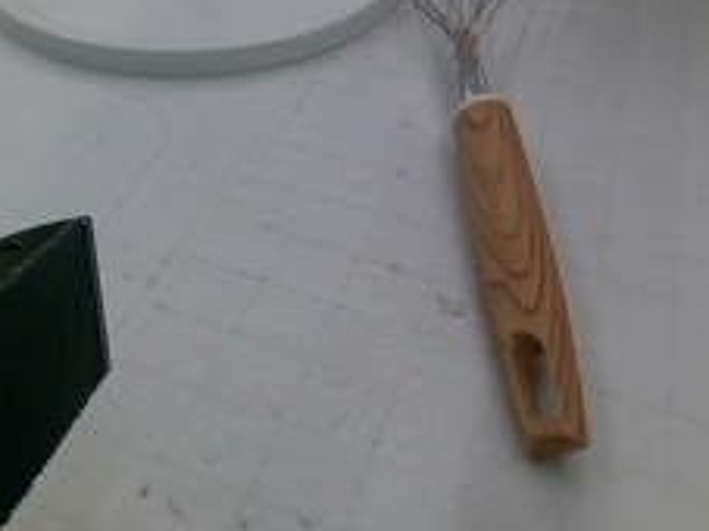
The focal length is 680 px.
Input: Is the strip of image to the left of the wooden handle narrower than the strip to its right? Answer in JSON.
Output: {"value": "no"}
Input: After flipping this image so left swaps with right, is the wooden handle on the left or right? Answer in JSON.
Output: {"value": "left"}
